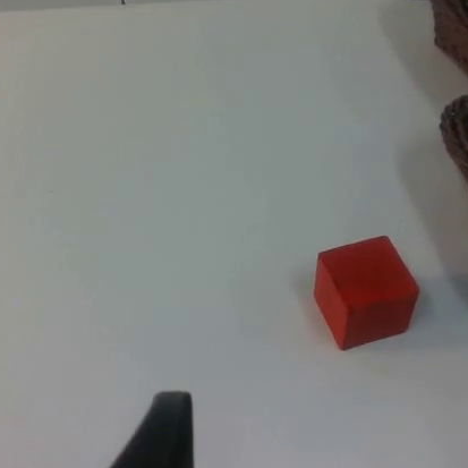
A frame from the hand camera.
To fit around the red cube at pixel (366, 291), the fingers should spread 6.8 cm.
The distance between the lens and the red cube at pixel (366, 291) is 43.4 cm.
